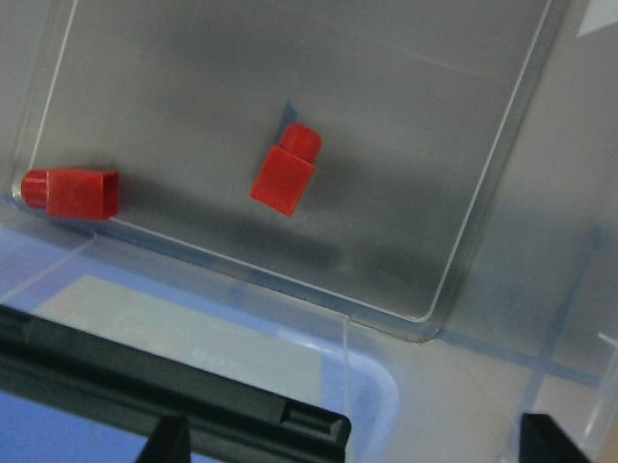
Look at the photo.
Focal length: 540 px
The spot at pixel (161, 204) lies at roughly 38.8 cm from the camera.
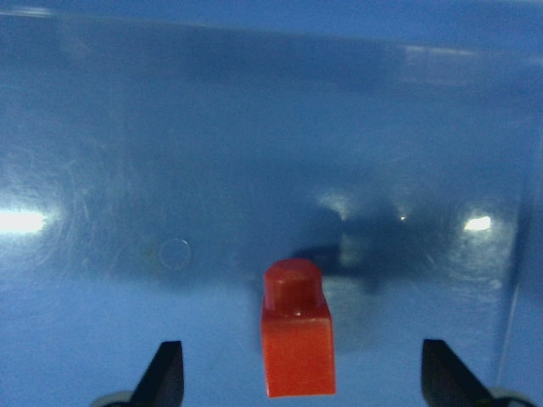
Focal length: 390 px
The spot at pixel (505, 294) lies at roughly 20.0 cm from the camera.
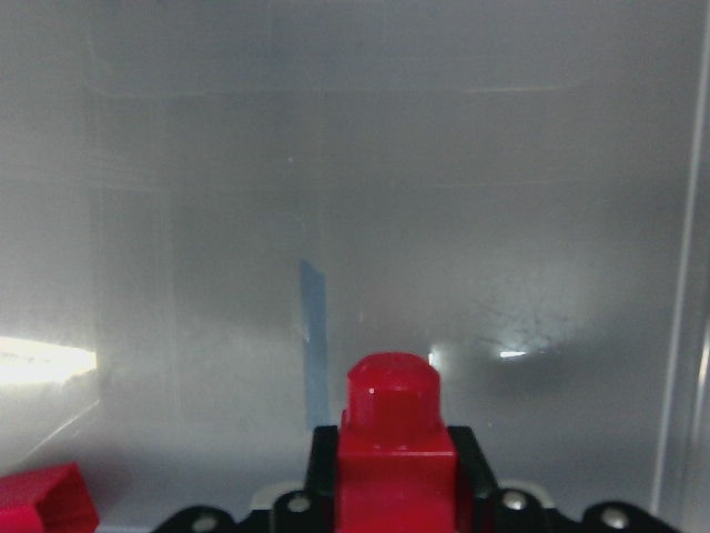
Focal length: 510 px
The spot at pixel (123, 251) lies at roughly 20.8 cm from the camera.
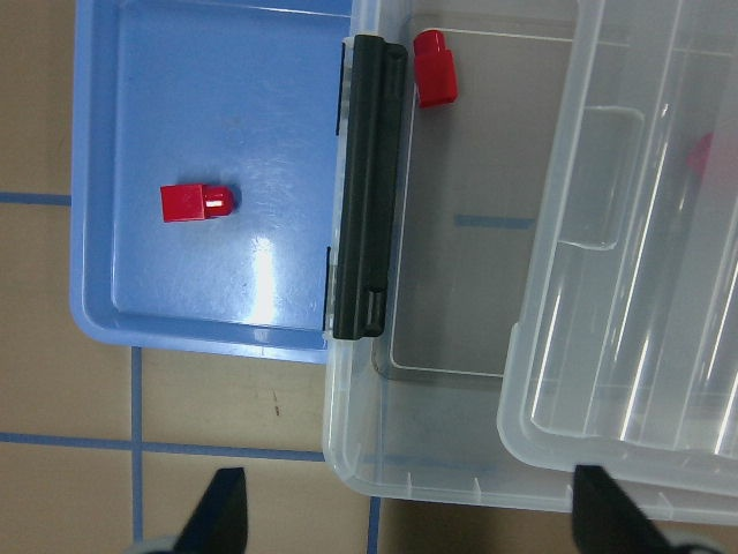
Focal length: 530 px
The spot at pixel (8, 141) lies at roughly 48.9 cm from the camera.
